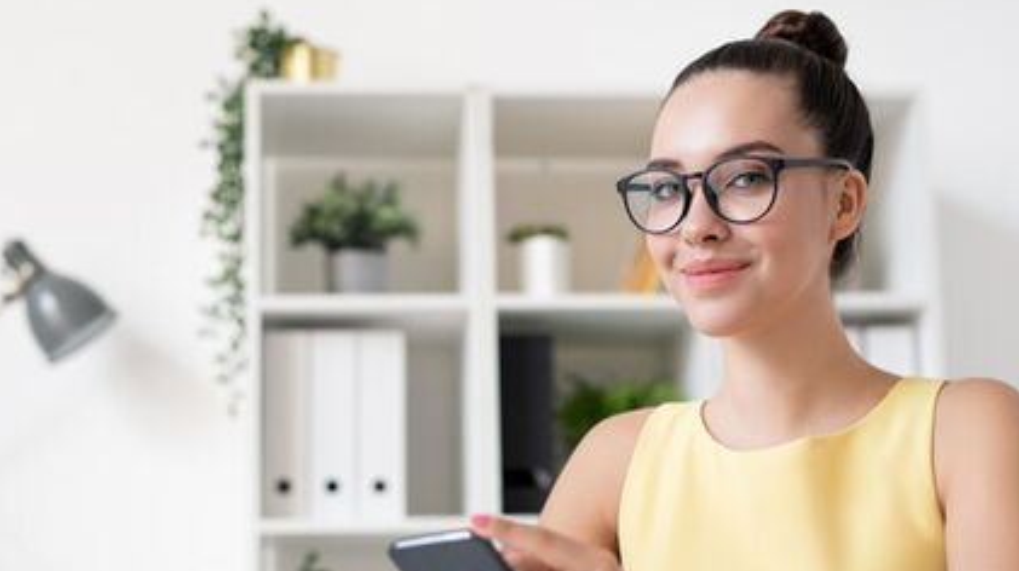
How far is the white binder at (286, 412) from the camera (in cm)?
290.2
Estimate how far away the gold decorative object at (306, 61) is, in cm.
305.1
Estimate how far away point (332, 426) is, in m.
2.916
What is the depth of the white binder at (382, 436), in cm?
293.6
